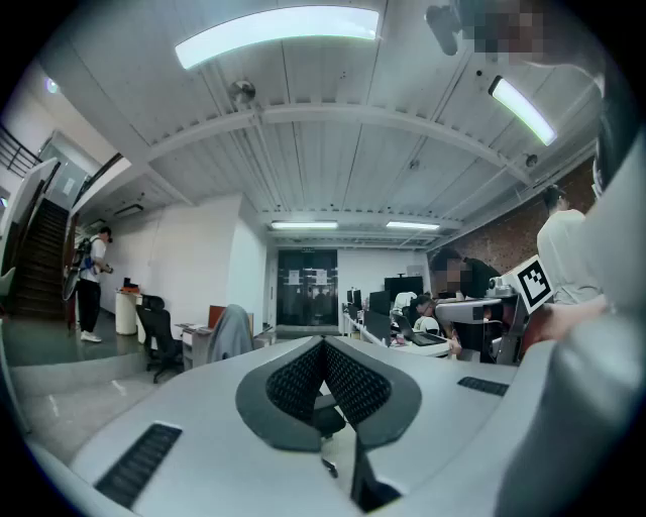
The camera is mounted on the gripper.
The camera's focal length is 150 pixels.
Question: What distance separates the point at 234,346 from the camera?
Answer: 0.55m

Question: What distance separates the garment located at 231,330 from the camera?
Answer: 0.59m

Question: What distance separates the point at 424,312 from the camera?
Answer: 1.37m

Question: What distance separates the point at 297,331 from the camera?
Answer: 4.27m

